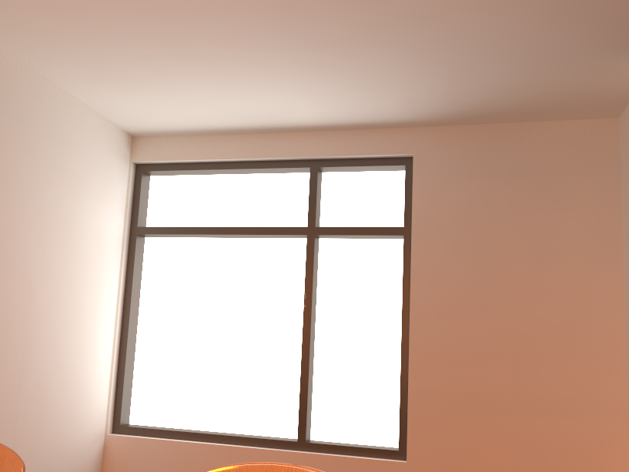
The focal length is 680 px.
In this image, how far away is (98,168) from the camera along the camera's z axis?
509 centimetres

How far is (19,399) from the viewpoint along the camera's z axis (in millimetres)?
4177

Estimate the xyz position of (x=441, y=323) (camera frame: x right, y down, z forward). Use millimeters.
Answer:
(891, 612, 4842)

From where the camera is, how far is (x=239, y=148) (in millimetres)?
5435

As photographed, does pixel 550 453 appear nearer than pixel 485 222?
Yes

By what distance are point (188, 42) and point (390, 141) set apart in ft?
6.15

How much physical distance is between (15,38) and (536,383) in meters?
3.92

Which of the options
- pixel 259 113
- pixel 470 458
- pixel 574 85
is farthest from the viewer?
pixel 259 113

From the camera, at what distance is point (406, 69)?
162 inches

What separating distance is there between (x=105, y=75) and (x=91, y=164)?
2.80 ft

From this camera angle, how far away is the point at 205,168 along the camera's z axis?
5.55m

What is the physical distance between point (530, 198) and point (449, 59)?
1.37 meters

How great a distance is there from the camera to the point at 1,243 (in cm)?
400

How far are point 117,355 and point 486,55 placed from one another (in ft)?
11.7

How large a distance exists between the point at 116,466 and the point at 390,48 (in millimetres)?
3687

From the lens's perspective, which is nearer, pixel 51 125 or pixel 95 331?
pixel 51 125

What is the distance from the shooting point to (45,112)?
4.42m

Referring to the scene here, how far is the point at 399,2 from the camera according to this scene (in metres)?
3.35

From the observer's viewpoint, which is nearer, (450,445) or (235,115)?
(450,445)

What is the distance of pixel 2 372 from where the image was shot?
158 inches

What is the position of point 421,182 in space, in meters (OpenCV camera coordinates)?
(0.78, -0.40, 5.05)

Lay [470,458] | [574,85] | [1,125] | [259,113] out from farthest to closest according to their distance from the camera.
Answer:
[259,113]
[470,458]
[574,85]
[1,125]

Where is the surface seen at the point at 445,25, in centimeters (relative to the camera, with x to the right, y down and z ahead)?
(67, -109, 357)
